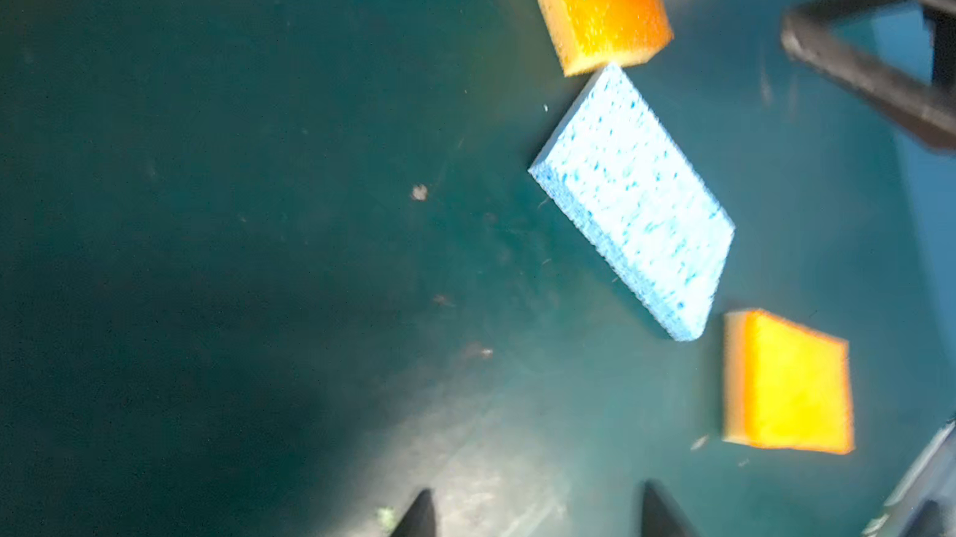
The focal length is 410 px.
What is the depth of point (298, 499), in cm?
12.1
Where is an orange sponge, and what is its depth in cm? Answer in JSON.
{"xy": [788, 388], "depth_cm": 24.7}
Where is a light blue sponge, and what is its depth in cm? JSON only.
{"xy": [612, 169], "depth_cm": 19.2}
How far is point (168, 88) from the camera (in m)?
0.117
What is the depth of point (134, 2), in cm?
11.6
